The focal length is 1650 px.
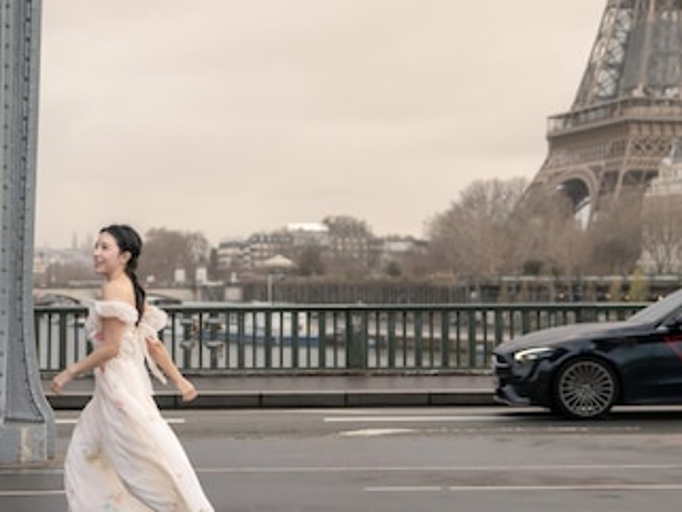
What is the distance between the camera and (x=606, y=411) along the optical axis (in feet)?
54.0

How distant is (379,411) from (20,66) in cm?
675

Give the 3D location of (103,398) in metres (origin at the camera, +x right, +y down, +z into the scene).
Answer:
(-1.13, 0.67, 7.81)

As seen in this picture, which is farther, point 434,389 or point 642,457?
point 434,389

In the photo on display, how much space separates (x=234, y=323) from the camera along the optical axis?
22.1 metres

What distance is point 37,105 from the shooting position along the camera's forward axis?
1261cm

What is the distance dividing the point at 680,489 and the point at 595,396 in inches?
223

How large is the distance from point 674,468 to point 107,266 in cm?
565

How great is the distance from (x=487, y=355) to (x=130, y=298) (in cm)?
1528

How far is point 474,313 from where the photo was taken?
2192 cm

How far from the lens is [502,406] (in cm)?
1797

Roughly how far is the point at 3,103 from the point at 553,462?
4912mm

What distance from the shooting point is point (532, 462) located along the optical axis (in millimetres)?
12400

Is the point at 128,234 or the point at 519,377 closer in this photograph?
the point at 128,234

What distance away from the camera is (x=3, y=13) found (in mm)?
12225

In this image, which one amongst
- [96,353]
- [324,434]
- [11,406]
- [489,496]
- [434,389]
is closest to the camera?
[96,353]

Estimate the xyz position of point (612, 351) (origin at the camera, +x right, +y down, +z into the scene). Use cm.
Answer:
(268, 94, 1632)

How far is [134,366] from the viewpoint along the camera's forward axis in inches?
310

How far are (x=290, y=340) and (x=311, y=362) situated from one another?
744 mm

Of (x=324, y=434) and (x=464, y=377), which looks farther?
(x=464, y=377)

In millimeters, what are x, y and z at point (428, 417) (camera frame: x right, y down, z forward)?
(880, 1631, 16727)

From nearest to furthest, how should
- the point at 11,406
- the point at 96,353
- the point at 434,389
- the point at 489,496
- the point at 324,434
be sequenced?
the point at 96,353 < the point at 489,496 < the point at 11,406 < the point at 324,434 < the point at 434,389

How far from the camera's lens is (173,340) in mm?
22051
